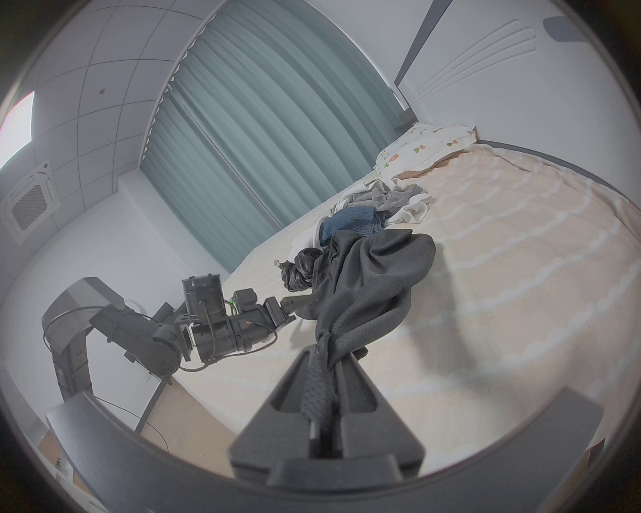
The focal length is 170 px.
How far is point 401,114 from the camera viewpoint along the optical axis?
109.3 centimetres

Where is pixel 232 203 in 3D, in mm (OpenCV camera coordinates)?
(-1132, -685, 2049)

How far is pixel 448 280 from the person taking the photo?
8.64 inches

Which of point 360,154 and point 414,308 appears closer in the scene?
point 414,308

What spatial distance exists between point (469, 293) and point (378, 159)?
1.06 metres

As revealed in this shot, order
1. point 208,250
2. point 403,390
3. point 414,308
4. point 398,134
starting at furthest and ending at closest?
1. point 208,250
2. point 398,134
3. point 414,308
4. point 403,390

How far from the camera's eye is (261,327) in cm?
25.0

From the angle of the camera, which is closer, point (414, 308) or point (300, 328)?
point (414, 308)

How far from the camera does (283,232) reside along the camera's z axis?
1.50m

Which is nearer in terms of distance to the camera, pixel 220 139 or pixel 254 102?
pixel 254 102

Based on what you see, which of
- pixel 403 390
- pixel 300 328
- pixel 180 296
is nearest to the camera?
pixel 403 390

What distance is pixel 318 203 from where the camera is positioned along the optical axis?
1.80 meters

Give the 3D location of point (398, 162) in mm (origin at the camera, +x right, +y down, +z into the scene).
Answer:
(313, -373, 598)

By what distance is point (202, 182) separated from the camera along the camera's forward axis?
6.362ft

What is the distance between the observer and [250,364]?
0.36 metres

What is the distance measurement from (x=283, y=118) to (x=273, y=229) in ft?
4.18

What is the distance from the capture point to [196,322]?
0.677ft

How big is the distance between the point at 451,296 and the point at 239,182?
7.228 feet

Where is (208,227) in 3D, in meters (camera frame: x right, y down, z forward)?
(-1.750, -0.452, 2.408)

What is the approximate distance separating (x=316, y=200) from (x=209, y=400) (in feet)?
5.81

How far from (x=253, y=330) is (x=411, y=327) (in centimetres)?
22.8

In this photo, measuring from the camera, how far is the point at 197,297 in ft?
0.69

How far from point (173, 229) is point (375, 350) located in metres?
3.34
